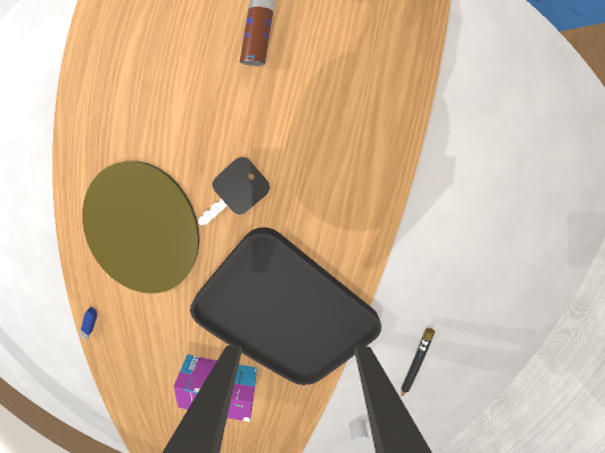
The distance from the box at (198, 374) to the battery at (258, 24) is 0.242 meters.
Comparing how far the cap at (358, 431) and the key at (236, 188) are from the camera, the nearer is the key.
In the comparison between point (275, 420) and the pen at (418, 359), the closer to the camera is the pen at (418, 359).
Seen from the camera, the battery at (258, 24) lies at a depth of 0.123 meters.
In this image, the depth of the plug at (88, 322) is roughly 0.191 meters.
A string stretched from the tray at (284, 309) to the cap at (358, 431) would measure 0.171 meters.
